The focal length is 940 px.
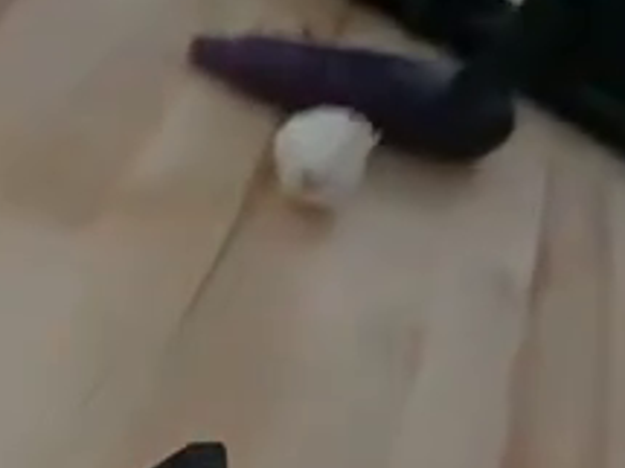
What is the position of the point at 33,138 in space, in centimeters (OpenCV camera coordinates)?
(-10.7, -3.6, 37.2)

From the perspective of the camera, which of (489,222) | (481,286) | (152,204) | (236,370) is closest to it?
(236,370)

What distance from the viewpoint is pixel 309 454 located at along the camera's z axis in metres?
0.324

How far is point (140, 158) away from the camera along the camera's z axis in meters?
0.390

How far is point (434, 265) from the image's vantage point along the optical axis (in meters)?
0.424

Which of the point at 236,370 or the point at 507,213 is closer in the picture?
the point at 236,370

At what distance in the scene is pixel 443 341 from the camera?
1.287 ft

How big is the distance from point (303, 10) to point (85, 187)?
20.6cm

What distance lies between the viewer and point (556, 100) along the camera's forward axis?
22.21 inches

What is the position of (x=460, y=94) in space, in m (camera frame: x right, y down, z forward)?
(0.072, -0.066, 0.458)

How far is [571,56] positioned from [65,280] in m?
0.195

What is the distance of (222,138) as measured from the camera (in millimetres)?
421

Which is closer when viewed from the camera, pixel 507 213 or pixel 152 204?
pixel 152 204

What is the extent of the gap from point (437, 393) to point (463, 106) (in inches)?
6.06

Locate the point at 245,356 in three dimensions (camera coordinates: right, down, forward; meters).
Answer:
(-0.024, 0.045, 0.342)

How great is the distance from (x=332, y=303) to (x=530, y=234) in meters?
0.142

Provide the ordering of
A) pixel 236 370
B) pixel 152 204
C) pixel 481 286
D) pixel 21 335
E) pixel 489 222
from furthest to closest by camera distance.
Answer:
1. pixel 489 222
2. pixel 481 286
3. pixel 152 204
4. pixel 236 370
5. pixel 21 335

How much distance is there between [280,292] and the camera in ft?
1.221

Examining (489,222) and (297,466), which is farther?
(489,222)

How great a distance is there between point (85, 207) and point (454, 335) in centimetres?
16.0

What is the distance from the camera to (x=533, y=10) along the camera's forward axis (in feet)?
1.069

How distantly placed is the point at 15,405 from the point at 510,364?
0.208m

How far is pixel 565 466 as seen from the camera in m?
0.372
